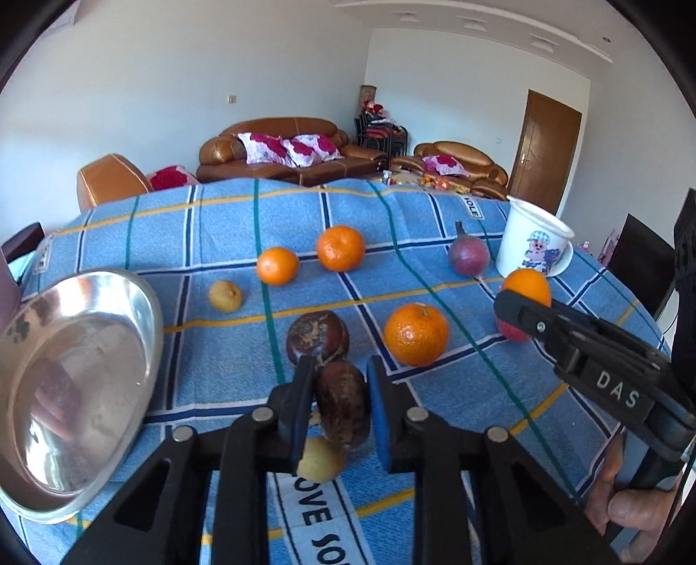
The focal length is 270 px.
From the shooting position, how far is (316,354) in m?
0.159

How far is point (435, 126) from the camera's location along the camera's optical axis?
10.538 ft

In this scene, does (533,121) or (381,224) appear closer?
(381,224)

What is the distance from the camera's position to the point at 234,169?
183.3cm

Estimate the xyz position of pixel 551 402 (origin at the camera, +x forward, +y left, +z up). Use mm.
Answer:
(153, -172, -86)

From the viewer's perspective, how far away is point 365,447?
135 mm

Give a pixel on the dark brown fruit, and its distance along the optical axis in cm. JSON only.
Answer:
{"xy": [342, 407], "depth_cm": 9.9}

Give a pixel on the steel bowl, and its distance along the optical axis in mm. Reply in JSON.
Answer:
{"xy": [142, 304], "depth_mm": 162}

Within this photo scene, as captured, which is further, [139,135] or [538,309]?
[139,135]

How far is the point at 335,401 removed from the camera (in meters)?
0.101

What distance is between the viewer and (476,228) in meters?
0.342

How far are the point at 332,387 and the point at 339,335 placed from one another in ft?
0.202

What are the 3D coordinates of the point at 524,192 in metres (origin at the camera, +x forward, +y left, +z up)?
(3.042, -2.746, 1.559)

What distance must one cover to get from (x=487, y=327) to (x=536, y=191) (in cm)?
418.7

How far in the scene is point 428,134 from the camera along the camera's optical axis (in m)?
3.330

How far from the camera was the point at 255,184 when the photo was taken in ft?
0.930

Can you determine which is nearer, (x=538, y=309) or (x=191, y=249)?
(x=538, y=309)

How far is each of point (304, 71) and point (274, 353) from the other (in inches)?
143.60

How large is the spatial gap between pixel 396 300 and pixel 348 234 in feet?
0.256
